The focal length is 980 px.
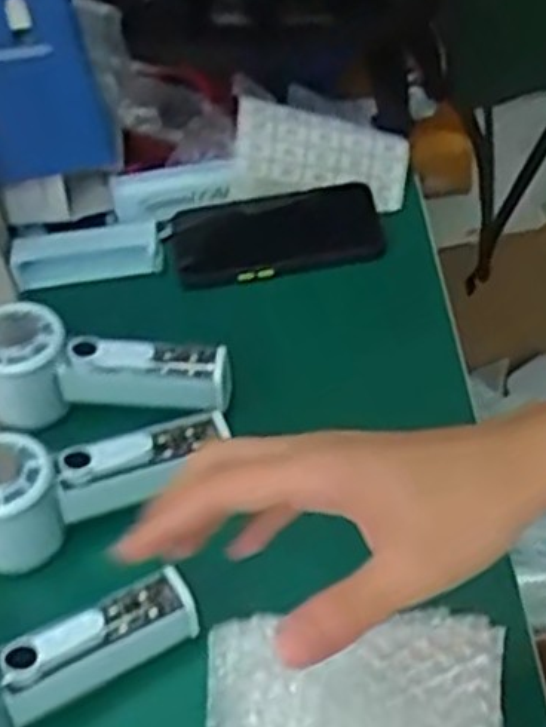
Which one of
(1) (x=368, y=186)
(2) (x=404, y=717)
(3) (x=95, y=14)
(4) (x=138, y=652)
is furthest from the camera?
(1) (x=368, y=186)

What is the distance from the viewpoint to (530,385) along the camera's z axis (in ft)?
3.86

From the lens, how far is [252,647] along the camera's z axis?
470mm

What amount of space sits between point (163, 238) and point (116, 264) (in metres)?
0.05

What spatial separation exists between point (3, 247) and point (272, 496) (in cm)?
44.0

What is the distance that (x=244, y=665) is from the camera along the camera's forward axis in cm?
46.8

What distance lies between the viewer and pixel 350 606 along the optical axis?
0.34 m

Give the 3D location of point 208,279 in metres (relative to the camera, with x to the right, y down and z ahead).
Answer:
(-0.044, -0.057, 0.696)

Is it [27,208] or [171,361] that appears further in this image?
[27,208]

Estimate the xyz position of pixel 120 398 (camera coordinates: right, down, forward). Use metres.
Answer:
(-0.092, 0.023, 0.612)

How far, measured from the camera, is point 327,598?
0.34m

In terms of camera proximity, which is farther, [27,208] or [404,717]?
[27,208]

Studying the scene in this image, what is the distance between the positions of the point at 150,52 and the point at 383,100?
177 millimetres

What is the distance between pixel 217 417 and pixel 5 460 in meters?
0.12

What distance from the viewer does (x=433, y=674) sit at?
444 mm

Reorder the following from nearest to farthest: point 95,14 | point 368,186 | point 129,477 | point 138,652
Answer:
point 138,652 → point 129,477 → point 95,14 → point 368,186

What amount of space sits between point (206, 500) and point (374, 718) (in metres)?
0.15

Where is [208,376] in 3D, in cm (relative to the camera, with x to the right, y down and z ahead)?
(-3.8, 0.9, 59.9)

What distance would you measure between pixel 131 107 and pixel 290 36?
0.14 m

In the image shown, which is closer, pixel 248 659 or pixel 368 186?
pixel 248 659

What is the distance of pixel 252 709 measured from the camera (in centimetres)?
44.5

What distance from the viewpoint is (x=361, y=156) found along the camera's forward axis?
2.442 feet

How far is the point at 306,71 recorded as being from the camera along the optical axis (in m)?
0.78
